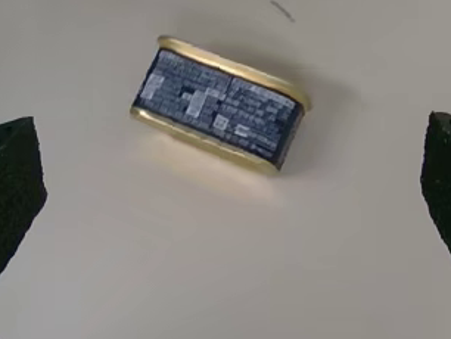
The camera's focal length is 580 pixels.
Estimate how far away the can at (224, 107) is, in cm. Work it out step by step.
Physical span ≈ 9.3 cm
Endpoints: (147, 76), (293, 135)
Span in pixels = √((293 − 147)² + (135 − 76)²) = 157 px
Distance from the camera = focal length × physical span ÷ span in pixels = 580 × 9.3 ÷ 157 = 34.4 cm
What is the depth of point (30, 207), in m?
0.115
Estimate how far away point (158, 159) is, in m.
0.383
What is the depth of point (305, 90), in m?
0.389
